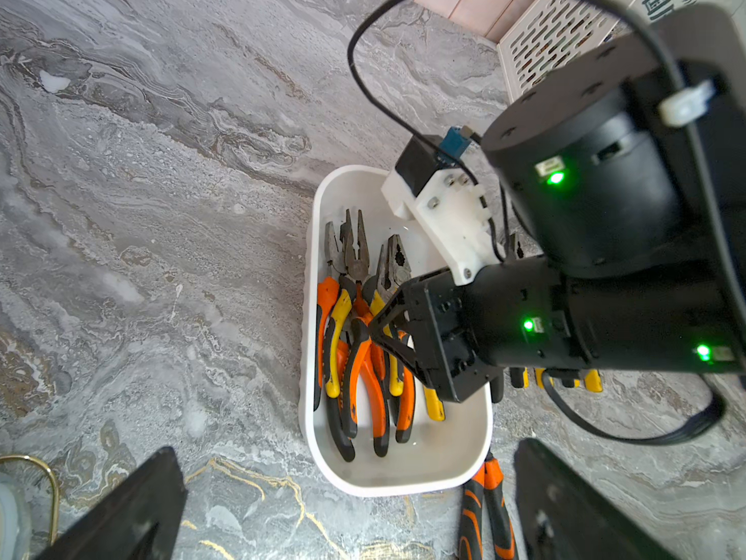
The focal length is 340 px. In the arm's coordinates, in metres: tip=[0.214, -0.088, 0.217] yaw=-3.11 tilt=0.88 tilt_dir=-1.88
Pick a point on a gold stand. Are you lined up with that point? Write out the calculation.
Gold stand: at (54, 488)
Going straight down, the gripper lands at: (251, 415)
Error right in the image ≈ -0.121 m
Error up in the image ≈ -0.038 m
Image right, in the arm's axes = (cos(yaw), sin(yaw)) = (cos(-3.11), sin(-3.11)) = (-1.000, -0.032)
Image up, in the arm's axes = (-sin(yaw), cos(yaw)) = (0.032, -1.000)
Move = error right * image right + error up * image up = -0.121 * (-1.000, -0.032) + (-0.038) * (0.032, -1.000) = (0.120, 0.042) m
New position = tip + move = (0.214, -0.088) + (0.120, 0.042) = (0.334, -0.046) m
Length of the move = sqrt(0.120^2 + 0.042^2) = 0.127 m
Lined up (within 0.02 m)? 0.127 >= 0.02, so no
